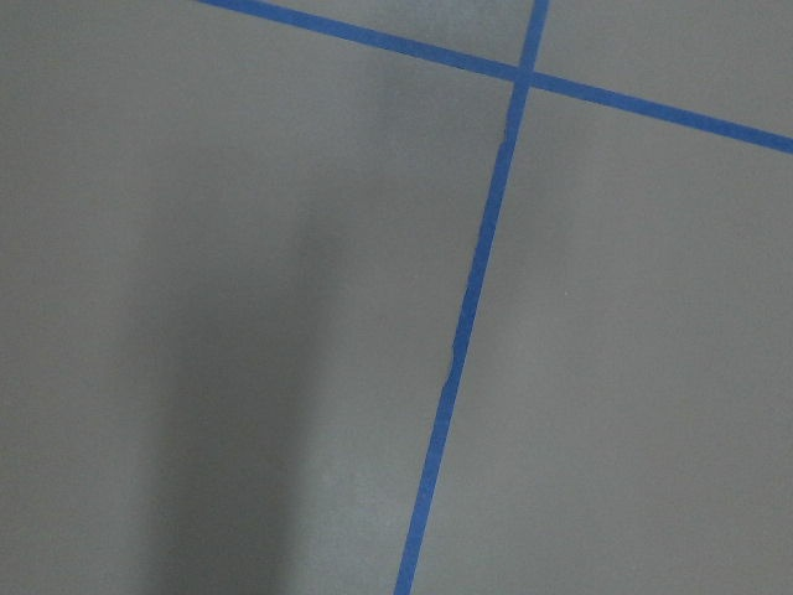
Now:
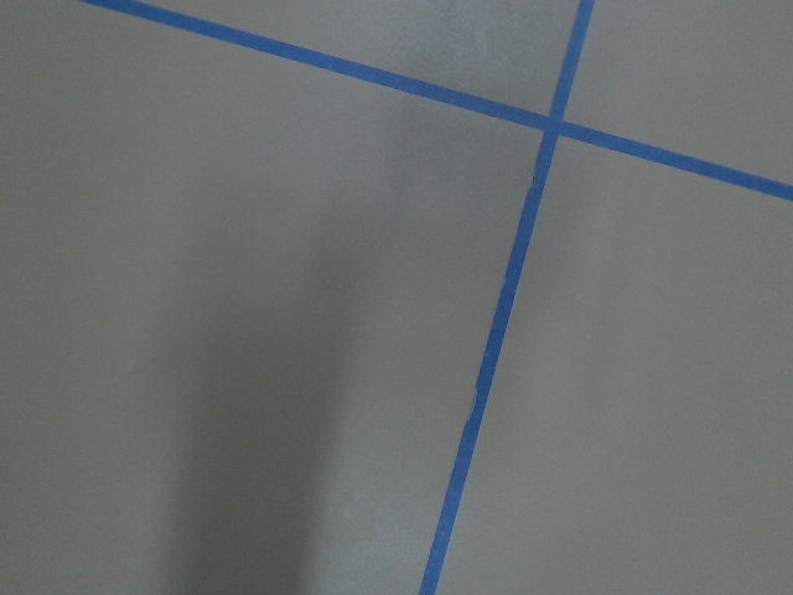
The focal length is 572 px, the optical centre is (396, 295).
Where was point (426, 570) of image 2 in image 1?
[409, 533]
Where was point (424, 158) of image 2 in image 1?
[391, 114]
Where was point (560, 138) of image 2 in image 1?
[531, 89]
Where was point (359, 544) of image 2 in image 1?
[341, 510]
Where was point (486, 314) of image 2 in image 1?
[461, 274]
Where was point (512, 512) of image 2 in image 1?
[493, 472]
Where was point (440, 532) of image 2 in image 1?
[421, 495]
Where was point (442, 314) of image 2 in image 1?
[416, 275]
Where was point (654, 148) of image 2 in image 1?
[628, 97]
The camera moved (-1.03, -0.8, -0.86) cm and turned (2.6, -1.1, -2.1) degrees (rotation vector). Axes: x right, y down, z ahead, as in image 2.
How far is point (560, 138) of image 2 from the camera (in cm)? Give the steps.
In image 1: (531, 89)
Lens distortion: small
Without the rotation = (531, 89) rotated by (-2.6, 1.1, 2.1) degrees = (547, 122)
Disparity in y = 122 - 138 = -16 px
Pixels from centre = 122 - 295 = -173 px
Depth = (focal length · move down - pixels from centre · move ahead) / disparity = (572 · (-0.8) - (-173) · (-0.86)) / (-16) = (-457.6 - 148.78) / (-16) = -606.38 / (-16) = 37.9 cm
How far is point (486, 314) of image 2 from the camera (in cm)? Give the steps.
In image 1: (461, 274)
Lens distortion: small
Without the rotation = (461, 274) rotated by (-2.6, 1.1, 2.1) degrees = (472, 303)
Disparity in x = 472 - 486 = -14 px
Pixels from centre = 472 - 396 = 76 px
Depth = (focal length · move right - pixels from centre · move ahead) / disparity = (572 · (-1.03) - 76 · (-0.86)) / (-14) = (-589.16 - (-65.36)) / (-14) = -523.8 / (-14) = 37.4 cm
